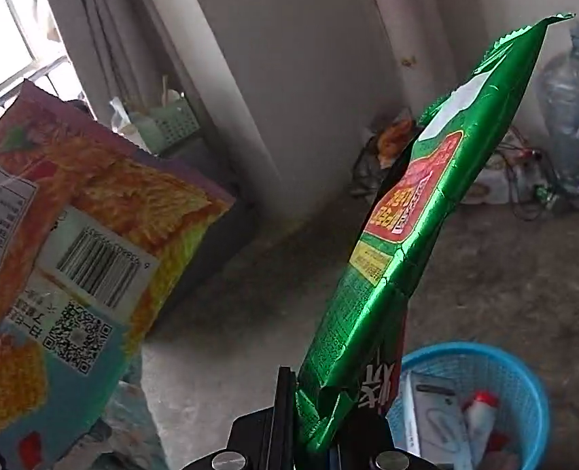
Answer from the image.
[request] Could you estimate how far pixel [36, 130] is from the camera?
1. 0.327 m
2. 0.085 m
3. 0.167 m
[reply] 3
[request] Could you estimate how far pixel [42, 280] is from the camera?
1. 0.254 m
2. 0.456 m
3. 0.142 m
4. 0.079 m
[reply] 3
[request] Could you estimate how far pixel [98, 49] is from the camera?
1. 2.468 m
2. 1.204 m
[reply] 2
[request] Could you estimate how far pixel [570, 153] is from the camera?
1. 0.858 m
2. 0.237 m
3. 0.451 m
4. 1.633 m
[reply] 1
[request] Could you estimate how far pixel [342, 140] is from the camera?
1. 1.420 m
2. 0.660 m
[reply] 1
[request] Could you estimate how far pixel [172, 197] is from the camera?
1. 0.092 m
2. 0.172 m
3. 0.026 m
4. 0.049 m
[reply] 2
